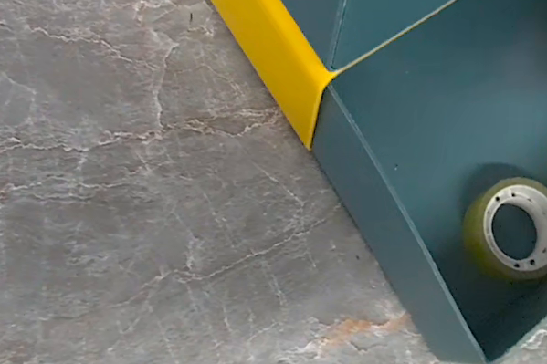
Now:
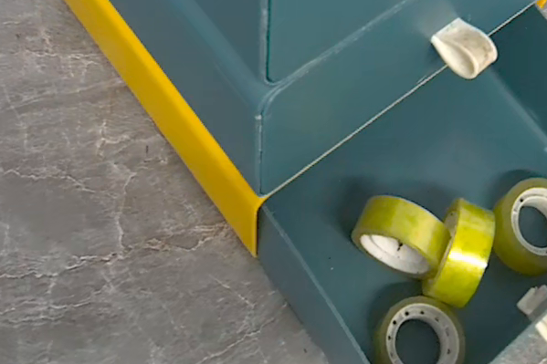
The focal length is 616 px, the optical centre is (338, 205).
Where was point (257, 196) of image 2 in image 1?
[327, 71]
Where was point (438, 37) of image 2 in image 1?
out of view
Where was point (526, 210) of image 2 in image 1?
out of view
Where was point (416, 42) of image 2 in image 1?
out of view
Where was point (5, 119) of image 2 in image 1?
out of view
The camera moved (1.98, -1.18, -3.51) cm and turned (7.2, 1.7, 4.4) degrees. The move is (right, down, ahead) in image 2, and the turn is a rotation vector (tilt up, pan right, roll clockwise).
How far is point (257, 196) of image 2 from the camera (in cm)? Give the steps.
In image 1: (327, 71)
Lens distortion: small, but non-square pixels can throw off triangulation
Depth by eye: about 24.3 cm
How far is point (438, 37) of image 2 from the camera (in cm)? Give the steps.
In image 1: out of view, so can't triangulate
Depth by eye: about 23.9 cm
